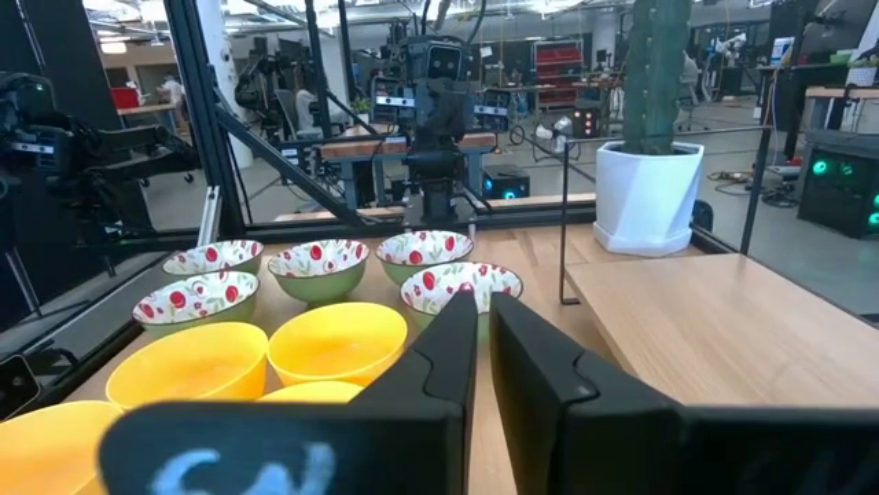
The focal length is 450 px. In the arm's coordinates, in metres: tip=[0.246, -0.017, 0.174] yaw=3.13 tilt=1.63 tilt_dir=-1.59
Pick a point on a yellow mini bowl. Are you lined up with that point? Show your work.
Yellow mini bowl: at (50, 437)
Where the gripper would land if lowered straight down: below the image
Gap right in the image ~ -0.305 m
Gap up in the image ~ 0.170 m
Image right, in the arm's axes = (cos(yaw), sin(yaw)) = (cos(3.13), sin(3.13)) = (-1.000, 0.012)
Image up, in the arm's axes = (-sin(yaw), cos(yaw)) = (-0.012, -1.000)
Move = gap right * image right + gap up * image up = -0.305 * (-1.000, 0.012) + 0.170 * (-0.012, -1.000) = (0.303, -0.174) m
Target = tip + move = (0.246, -0.017) + (0.303, -0.174) = (0.549, -0.191) m
Length of the move = sqrt(0.303**2 + (-0.174)**2) = 0.349 m
Lined up (within 0.02 m)? 0.349 >= 0.02, so no
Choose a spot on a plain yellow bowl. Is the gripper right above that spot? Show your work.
Plain yellow bowl: at (202, 363)
Where the gripper would land if lowered straight down: below the image
Gap right in the image ~ -0.253 m
Gap up in the image ~ 0.287 m
Image right, in the arm's axes = (cos(yaw), sin(yaw)) = (cos(3.13), sin(3.13)) = (-1.000, 0.012)
Image up, in the arm's axes = (-sin(yaw), cos(yaw)) = (-0.012, -1.000)
Move = gap right * image right + gap up * image up = -0.253 * (-1.000, 0.012) + 0.287 * (-0.012, -1.000) = (0.250, -0.290) m
Target = tip + move = (0.246, -0.017) + (0.250, -0.290) = (0.496, -0.307) m
Length of the move = sqrt(0.250**2 + (-0.290)**2) = 0.383 m
Lined up (within 0.02 m)? 0.383 >= 0.02, so no
